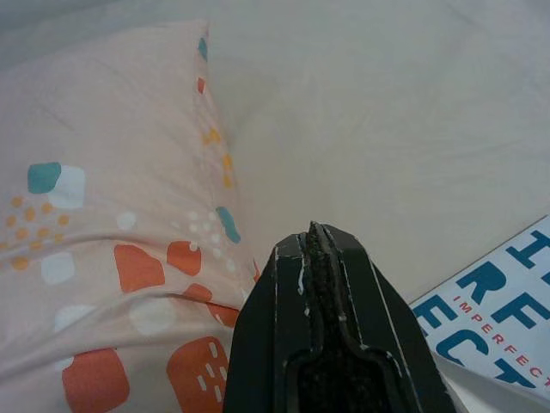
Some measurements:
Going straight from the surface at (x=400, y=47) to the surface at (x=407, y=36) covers 0.029 metres.
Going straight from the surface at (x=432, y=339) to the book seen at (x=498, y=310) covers 0.061 metres.
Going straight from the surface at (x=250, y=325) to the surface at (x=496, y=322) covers 0.281 metres.
